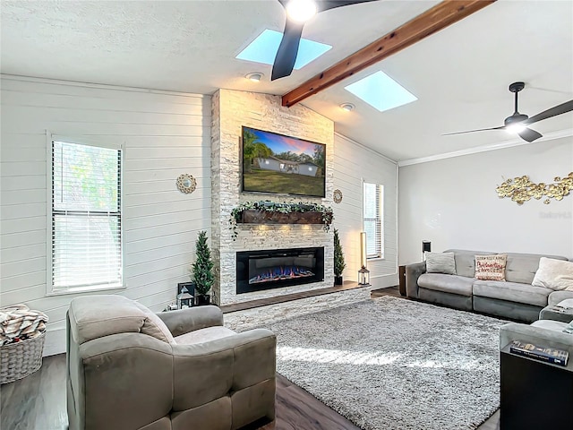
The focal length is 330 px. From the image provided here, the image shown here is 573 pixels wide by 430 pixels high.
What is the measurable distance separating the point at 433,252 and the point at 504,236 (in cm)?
132

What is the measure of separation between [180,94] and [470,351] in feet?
15.4

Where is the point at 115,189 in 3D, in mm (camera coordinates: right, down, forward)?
(-2080, -310, 3971)

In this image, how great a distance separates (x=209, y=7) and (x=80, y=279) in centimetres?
317

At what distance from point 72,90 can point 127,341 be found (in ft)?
10.8

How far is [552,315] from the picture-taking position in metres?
3.23

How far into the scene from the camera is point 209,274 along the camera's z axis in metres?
4.43

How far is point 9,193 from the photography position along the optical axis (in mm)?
3318

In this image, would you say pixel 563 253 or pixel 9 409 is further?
pixel 563 253

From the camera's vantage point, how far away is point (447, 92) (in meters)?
4.22

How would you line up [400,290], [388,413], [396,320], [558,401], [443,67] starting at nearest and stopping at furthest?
1. [558,401]
2. [388,413]
3. [443,67]
4. [396,320]
5. [400,290]

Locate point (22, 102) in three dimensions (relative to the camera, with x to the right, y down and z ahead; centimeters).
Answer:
(-275, -117, 341)

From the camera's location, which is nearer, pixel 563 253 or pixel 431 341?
pixel 431 341

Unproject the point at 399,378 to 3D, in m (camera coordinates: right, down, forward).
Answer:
(0.99, 1.44, 2.88)

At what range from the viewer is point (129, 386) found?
1.63m

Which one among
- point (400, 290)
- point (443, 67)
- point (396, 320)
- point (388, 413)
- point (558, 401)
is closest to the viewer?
point (558, 401)

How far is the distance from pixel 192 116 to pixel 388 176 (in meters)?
4.52

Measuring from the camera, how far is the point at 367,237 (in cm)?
691

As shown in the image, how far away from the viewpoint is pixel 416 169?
7156mm

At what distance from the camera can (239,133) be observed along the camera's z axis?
468 centimetres

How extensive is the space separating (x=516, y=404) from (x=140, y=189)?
4.17m

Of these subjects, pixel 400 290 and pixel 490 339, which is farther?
pixel 400 290

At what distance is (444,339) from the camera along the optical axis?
3820 millimetres
